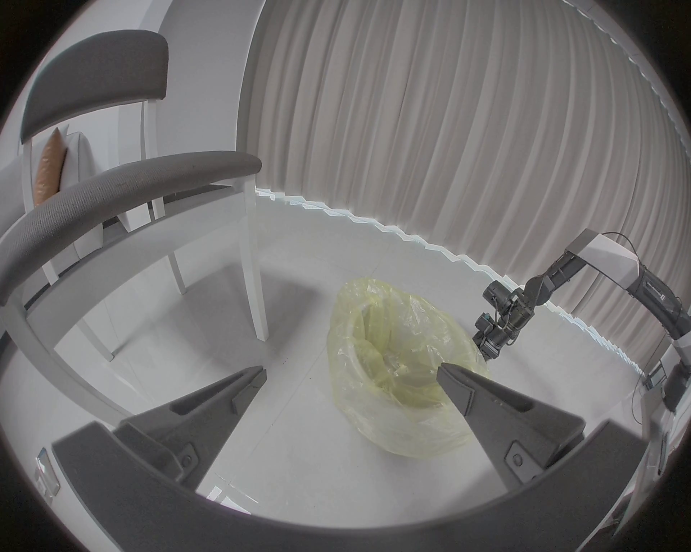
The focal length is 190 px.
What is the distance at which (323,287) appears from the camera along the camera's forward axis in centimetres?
71.1

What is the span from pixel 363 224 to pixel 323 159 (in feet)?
2.040

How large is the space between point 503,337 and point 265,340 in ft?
1.977

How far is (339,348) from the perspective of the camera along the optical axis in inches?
9.84

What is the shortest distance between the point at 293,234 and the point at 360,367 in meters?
0.940

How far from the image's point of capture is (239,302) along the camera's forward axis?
1.854 ft

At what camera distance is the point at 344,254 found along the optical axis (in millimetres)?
942

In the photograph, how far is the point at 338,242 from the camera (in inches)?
41.16

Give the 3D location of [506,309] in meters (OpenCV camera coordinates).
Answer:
(0.359, 0.076, 0.335)

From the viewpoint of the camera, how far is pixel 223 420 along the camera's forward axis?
5.5cm

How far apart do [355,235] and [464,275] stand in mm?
736

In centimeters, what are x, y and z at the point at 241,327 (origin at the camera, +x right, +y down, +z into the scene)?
(-30.7, 15.2, 49.3)

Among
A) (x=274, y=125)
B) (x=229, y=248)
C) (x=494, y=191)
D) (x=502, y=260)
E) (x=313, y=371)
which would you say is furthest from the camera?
(x=274, y=125)

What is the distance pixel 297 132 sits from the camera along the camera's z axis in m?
1.242

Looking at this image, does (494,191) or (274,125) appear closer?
(494,191)

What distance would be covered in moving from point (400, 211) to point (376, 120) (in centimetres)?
66.0

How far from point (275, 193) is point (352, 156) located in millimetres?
815

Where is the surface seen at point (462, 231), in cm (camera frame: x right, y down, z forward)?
(79.6, -30.2, 114.0)

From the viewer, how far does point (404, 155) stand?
106.9 cm

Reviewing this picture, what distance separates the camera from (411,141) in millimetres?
1006

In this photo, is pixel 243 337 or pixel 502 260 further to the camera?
pixel 502 260

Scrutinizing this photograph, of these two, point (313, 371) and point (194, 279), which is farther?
point (194, 279)

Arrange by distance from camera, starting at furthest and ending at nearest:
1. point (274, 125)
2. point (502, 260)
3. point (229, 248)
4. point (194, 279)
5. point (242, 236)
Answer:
point (274, 125)
point (502, 260)
point (229, 248)
point (194, 279)
point (242, 236)
